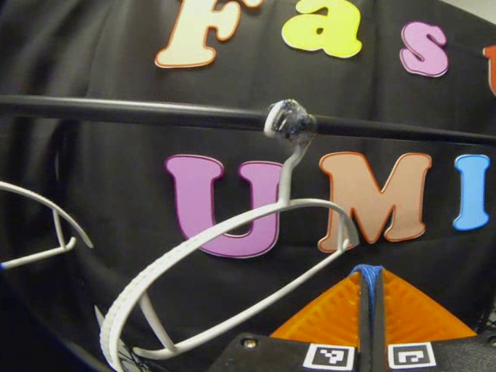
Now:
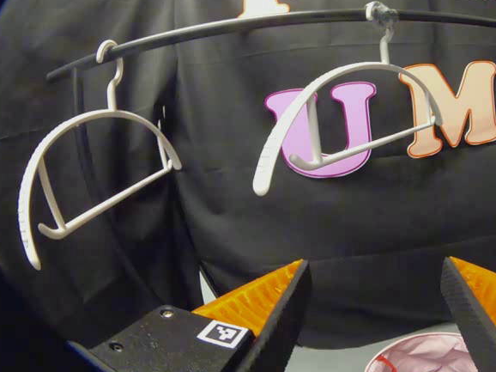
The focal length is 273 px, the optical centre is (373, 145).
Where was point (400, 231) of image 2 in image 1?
hidden
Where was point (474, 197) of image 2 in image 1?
hidden
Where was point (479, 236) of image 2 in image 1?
hidden
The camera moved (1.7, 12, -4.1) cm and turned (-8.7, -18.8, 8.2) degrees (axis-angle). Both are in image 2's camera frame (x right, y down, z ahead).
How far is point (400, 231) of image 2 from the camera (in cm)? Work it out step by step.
In image 1: hidden, so can't triangulate
Depth by eye ~ 59.4 cm
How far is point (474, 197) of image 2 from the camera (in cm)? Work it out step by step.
In image 1: hidden, so can't triangulate
Depth by eye ~ 60.9 cm
